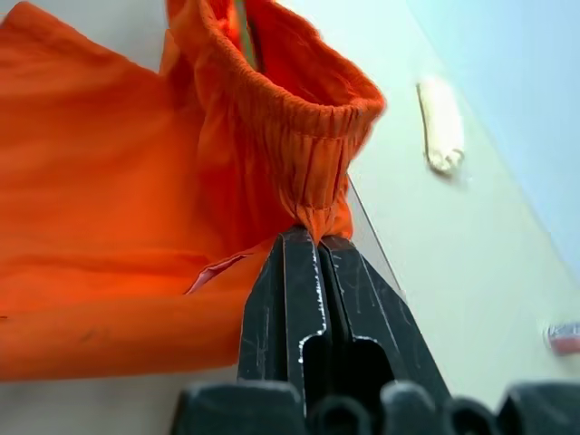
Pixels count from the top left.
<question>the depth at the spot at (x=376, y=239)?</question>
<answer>14.6 inches</answer>
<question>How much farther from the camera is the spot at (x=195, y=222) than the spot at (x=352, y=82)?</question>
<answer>4.9 inches</answer>
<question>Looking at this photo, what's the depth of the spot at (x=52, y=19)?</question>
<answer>9.5 inches</answer>
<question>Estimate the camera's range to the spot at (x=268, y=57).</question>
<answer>5.3 inches</answer>
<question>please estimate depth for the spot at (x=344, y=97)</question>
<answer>4.0 inches</answer>
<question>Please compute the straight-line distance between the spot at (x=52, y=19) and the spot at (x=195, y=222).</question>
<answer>6.7 inches</answer>
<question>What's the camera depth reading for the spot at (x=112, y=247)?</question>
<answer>8.0 inches</answer>
